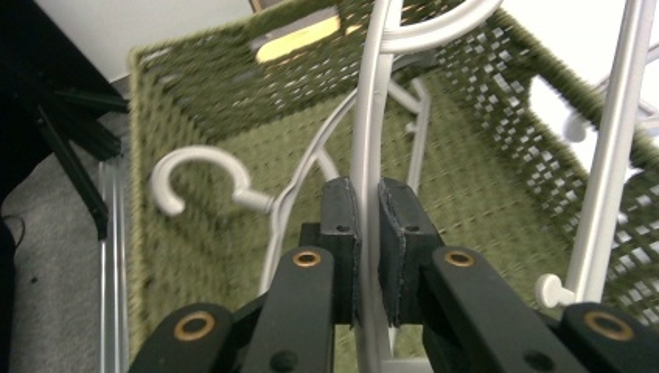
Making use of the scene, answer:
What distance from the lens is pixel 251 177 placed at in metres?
0.324

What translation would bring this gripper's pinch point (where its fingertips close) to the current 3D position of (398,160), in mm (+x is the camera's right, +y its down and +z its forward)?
(52, -30, 189)

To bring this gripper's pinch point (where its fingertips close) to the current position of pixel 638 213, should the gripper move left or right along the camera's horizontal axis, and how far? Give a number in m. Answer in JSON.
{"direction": "right", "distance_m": 0.148}

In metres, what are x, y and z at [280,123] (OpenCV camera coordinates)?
(-0.051, -0.065, 0.350)

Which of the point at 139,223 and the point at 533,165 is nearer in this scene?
the point at 139,223

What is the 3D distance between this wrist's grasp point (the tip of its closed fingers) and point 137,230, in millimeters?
131

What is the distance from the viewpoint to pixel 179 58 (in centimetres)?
27.7

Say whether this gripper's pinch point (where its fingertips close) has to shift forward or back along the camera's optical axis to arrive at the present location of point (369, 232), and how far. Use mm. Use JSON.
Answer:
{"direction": "back", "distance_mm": 18}

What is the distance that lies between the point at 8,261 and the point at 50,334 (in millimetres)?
287

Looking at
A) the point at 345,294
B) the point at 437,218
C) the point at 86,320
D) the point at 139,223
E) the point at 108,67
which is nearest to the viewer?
the point at 345,294

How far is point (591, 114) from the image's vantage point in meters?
0.174

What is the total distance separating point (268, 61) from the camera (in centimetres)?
30.7

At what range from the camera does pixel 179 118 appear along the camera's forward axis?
0.301 m

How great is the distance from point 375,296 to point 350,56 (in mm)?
283

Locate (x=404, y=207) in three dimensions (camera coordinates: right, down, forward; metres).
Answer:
(0.019, 0.005, 0.088)

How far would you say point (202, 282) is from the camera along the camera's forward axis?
0.752 ft

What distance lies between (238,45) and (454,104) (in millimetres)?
204

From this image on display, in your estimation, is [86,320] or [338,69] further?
[86,320]

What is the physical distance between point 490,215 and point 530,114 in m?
0.081

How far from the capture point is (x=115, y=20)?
43.50 inches

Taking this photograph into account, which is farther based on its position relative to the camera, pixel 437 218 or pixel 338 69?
pixel 338 69

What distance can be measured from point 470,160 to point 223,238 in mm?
224

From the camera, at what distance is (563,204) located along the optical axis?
8.93 inches

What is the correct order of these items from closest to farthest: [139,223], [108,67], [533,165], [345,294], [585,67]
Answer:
[345,294] < [139,223] < [533,165] < [585,67] < [108,67]

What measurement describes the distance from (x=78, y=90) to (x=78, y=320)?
692 millimetres

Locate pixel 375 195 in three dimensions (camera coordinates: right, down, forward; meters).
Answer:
(0.013, 0.002, 0.100)

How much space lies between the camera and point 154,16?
114.9cm
